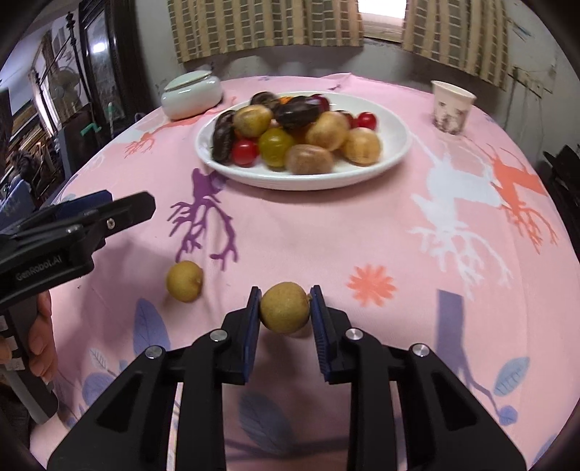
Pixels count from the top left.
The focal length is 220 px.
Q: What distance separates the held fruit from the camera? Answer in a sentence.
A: I'd estimate 10.0 cm.
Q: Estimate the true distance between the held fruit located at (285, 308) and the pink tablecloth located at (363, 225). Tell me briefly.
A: Estimated: 10.3 cm.
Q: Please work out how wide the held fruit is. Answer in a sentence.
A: It's about 2.4 cm across.
